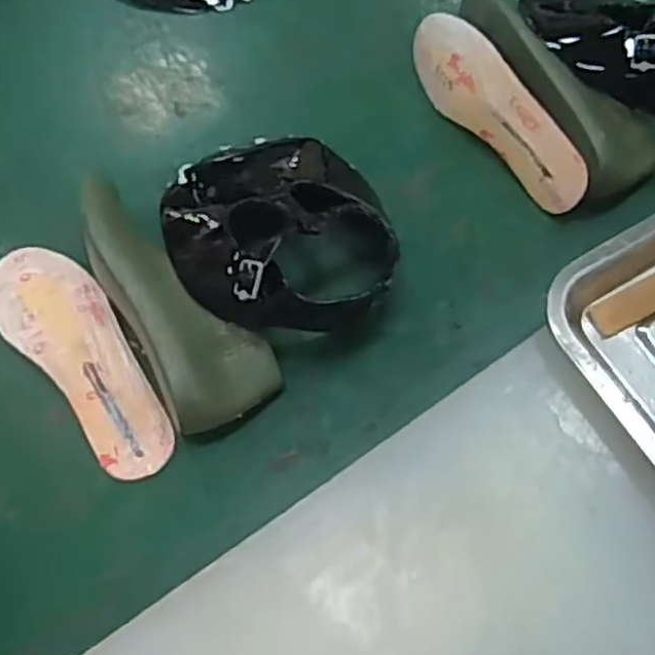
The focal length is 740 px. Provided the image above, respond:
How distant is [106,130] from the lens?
1.943ft

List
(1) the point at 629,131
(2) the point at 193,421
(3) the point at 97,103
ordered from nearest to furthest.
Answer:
(2) the point at 193,421
(1) the point at 629,131
(3) the point at 97,103

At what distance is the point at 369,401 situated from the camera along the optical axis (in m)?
0.488

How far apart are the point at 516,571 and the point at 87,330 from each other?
311 millimetres

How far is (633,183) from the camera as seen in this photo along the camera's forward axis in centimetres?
52.0

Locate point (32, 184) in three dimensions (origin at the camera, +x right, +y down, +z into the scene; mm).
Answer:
(-217, -107, 577)

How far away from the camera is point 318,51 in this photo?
0.606 metres

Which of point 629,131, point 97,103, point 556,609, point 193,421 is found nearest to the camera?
point 556,609

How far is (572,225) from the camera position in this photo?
524 millimetres

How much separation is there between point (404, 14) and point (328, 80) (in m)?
0.090

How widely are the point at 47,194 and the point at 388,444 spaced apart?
32.6cm

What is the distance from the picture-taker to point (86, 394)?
1.634 ft

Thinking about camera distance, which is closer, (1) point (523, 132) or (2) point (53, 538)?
(2) point (53, 538)

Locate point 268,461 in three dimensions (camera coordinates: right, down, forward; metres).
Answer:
(-0.036, 0.085, 0.480)

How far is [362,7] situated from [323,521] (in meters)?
0.430

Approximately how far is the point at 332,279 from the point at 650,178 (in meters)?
0.246

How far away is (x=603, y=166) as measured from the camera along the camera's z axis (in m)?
0.496

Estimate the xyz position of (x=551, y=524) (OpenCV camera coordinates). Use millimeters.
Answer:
(124, 109, 401)

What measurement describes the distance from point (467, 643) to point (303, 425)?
0.168 meters

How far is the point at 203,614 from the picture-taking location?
0.399 metres

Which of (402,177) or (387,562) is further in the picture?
(402,177)

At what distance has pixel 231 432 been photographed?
48.8 cm

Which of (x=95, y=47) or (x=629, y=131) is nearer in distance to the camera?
(x=629, y=131)
